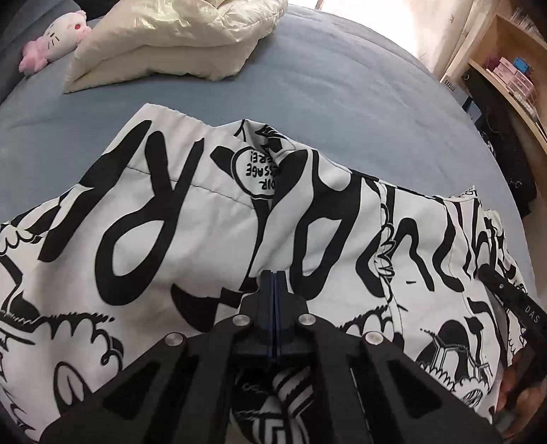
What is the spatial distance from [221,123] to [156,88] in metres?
0.109

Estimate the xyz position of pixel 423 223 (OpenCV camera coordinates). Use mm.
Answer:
(123, 1, 150)

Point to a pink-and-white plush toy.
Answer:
(54, 34)

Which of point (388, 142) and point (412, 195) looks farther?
point (388, 142)

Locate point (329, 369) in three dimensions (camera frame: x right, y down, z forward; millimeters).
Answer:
(17, 44, 53)

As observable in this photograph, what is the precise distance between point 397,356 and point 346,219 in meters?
0.094

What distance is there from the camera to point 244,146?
0.151m

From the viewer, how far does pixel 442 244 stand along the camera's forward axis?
151 millimetres

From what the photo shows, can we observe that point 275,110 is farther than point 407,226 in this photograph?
Yes

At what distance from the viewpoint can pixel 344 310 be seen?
119 millimetres

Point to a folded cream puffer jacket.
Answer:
[172, 41]

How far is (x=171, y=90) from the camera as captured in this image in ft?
0.653

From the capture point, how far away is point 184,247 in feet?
0.375

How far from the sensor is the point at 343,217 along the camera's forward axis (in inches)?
5.36

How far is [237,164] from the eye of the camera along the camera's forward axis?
14.5 cm

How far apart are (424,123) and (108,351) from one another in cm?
53.1

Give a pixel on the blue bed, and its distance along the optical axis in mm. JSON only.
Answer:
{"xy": [348, 86], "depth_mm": 289}

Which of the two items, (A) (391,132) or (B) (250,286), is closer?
(B) (250,286)

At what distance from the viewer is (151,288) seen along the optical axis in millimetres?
102

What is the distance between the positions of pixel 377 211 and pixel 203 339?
0.436 ft
